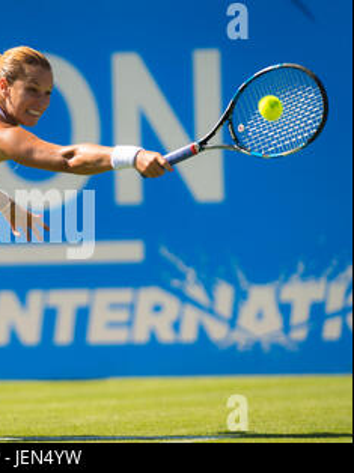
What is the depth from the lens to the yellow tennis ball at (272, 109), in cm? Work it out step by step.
Edge pixels: (270, 94), (270, 122)
Physical span across the view ≈ 9.7 cm
Apparent span = 122 − 94 = 28 px
Focal length ≈ 2300 px
Depth = focal length × physical span / apparent span = 2300 × 9.7 / 28 = 796.8 cm
